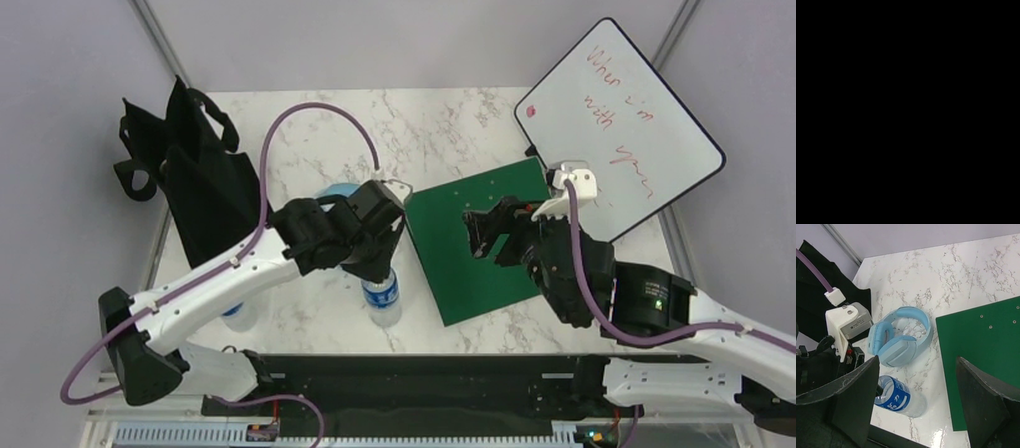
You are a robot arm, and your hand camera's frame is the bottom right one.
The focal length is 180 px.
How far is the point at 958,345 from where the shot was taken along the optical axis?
0.449 m

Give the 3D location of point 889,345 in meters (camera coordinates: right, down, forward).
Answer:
(-0.051, 0.025, 0.501)

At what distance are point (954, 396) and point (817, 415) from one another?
1.346 feet

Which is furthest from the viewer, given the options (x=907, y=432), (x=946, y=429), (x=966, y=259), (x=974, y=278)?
(x=966, y=259)

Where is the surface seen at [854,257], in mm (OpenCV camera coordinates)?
(-273, -401, 949)

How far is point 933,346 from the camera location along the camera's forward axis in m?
0.544

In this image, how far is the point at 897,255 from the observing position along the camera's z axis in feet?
2.768

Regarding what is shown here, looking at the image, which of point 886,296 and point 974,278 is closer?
point 974,278

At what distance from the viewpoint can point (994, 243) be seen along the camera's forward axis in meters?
0.619

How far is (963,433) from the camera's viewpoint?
0.407m

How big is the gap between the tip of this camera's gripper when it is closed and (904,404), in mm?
265

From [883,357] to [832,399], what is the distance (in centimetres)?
43.6

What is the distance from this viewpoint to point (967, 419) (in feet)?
0.361

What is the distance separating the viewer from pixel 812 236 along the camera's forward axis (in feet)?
2.567

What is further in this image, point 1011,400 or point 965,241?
point 965,241

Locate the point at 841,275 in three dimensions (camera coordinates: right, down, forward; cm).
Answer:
(-23.8, -21.8, 67.2)

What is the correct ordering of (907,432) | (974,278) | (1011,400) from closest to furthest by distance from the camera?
(1011,400) → (907,432) → (974,278)

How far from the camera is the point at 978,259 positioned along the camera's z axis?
62.0cm

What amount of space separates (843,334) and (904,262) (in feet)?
2.133

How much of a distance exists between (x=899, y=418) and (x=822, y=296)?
425 millimetres

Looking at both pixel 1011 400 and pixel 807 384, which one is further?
pixel 807 384

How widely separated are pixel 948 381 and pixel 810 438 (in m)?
0.410

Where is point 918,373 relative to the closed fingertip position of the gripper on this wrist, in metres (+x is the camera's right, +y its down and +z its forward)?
(0.024, 0.086, 0.379)

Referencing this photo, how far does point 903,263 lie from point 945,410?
621 millimetres

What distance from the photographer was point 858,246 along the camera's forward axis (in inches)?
35.26

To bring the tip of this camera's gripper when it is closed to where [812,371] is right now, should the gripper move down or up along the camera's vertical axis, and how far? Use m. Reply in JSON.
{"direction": "down", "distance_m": 0.023}

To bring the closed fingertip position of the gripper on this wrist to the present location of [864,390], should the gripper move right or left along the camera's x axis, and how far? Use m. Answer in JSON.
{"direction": "left", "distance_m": 0.034}
